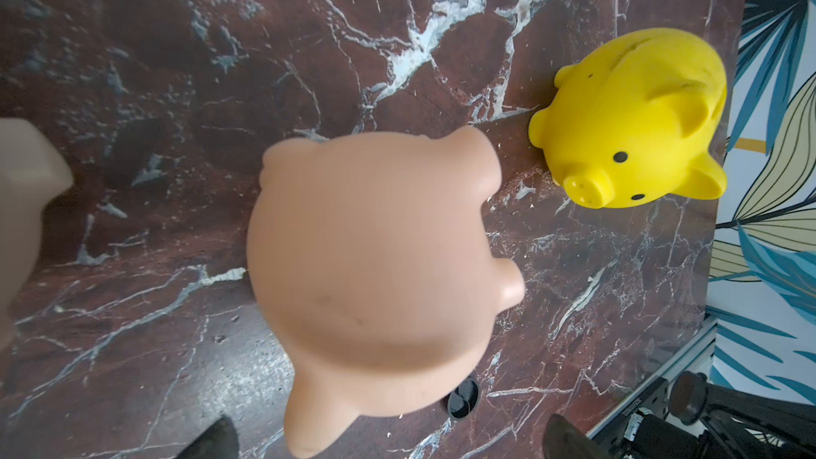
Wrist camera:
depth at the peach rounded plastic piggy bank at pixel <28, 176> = 0.10 m
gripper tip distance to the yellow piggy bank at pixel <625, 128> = 0.21 m
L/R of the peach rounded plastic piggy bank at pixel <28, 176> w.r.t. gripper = Left
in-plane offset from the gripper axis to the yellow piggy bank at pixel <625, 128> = Right: 0.15 m, up: 0.07 m
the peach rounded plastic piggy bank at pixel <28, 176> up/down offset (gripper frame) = Up: 0.06 m
